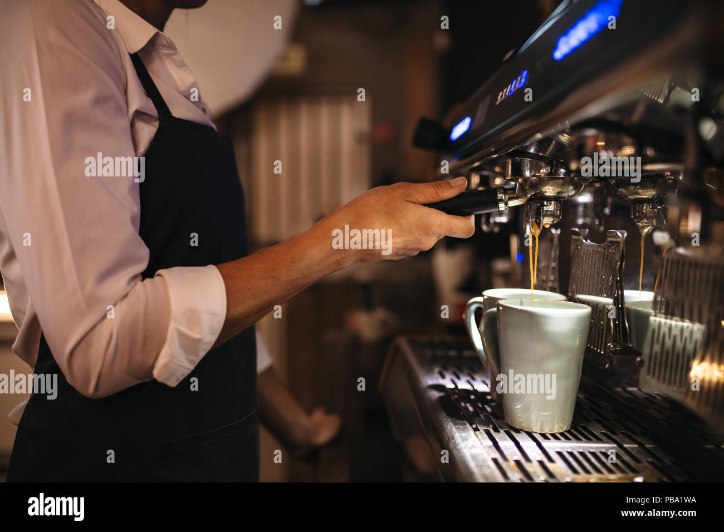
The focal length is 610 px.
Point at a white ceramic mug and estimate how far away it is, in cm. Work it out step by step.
Pixel: (538, 360)
Opposite edges: (537, 300), (540, 430)
Apparent size = √((540 − 537)² + (430 − 300)²) = 130 px
True size ≈ 11.8 cm
Distance = focal length × true size ÷ apparent size = 610 × 11.8 ÷ 130 = 55.4 cm
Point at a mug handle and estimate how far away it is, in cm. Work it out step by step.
Pixel: (474, 327)
Opposite edges: (470, 300), (485, 368)
Apparent size = √((485 − 470)² + (368 − 300)²) = 70 px
True size ≈ 7.6 cm
Distance = focal length × true size ÷ apparent size = 610 × 7.6 ÷ 70 = 66.2 cm
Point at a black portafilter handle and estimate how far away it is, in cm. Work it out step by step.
Pixel: (472, 202)
Opposite edges: (426, 206), (504, 199)
Apparent size = √((504 − 426)² + (206 − 199)²) = 78 px
True size ≈ 7.6 cm
Distance = focal length × true size ÷ apparent size = 610 × 7.6 ÷ 78 = 59.4 cm
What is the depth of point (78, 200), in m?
0.506
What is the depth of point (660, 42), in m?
0.361
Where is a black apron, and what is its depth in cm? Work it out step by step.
Pixel: (158, 407)
Opposite edges: (129, 479), (213, 129)
Apparent size = √((213 − 129)² + (479 − 129)²) = 360 px
True size ≈ 38.4 cm
Distance = focal length × true size ÷ apparent size = 610 × 38.4 ÷ 360 = 65.1 cm
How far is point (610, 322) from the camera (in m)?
0.612
